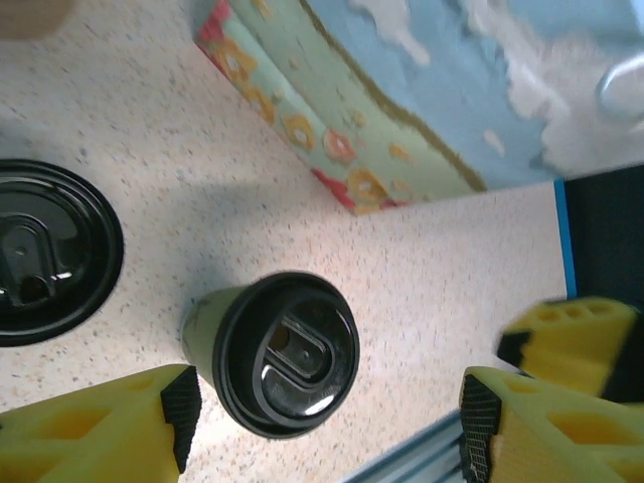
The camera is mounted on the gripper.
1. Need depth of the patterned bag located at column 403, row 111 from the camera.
0.249 m
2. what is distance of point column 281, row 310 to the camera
0.193 m
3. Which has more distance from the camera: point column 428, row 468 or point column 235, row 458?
point column 428, row 468
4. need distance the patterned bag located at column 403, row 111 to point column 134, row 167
0.188 m
